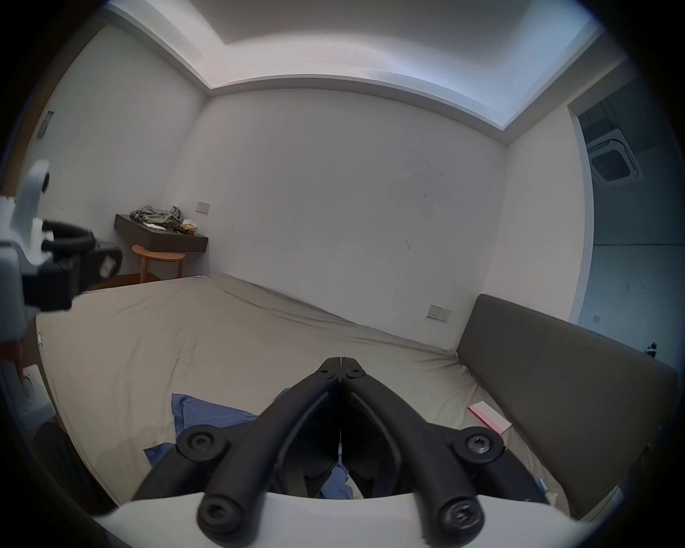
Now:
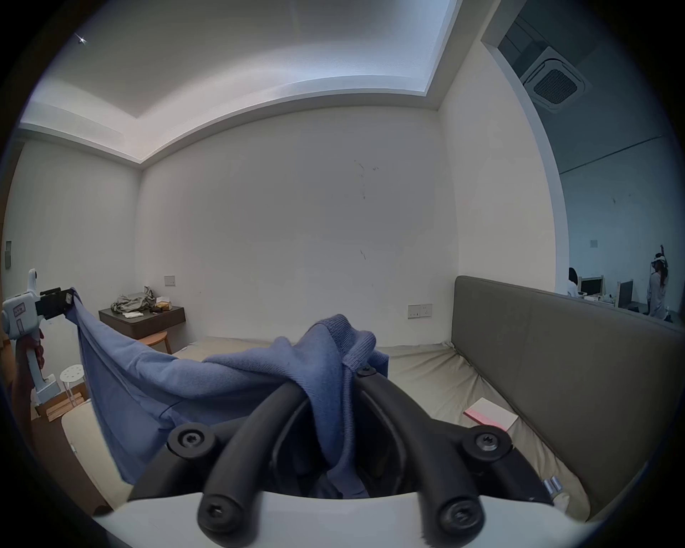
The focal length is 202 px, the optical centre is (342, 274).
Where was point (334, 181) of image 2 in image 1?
[402, 171]
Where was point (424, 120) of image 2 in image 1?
[493, 150]
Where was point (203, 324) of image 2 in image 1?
[223, 260]
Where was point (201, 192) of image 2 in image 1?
[267, 134]
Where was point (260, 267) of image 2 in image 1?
[306, 223]
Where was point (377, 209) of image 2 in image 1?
[432, 210]
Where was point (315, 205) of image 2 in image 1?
[378, 185]
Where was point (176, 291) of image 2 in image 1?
[206, 220]
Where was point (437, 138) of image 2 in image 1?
[499, 169]
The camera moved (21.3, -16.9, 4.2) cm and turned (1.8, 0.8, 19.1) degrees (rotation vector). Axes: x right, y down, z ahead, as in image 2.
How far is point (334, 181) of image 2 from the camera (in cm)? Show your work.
Same point in image 1: (402, 171)
Lens distortion: too large to triangulate
Depth by eye ≈ 132.0 cm
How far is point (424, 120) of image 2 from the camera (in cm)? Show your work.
Same point in image 1: (493, 150)
Lens distortion: too large to triangulate
Depth by eye ≈ 122.6 cm
